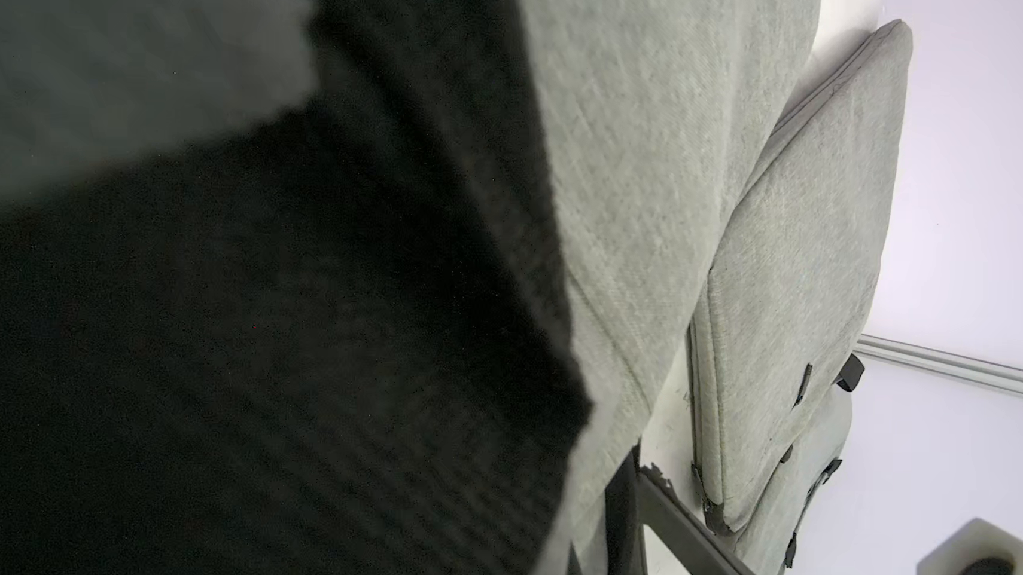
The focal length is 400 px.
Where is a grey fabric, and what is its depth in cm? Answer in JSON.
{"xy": [785, 299], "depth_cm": 28.4}
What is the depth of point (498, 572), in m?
0.061
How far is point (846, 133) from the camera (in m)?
0.286
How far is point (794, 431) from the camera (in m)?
0.396
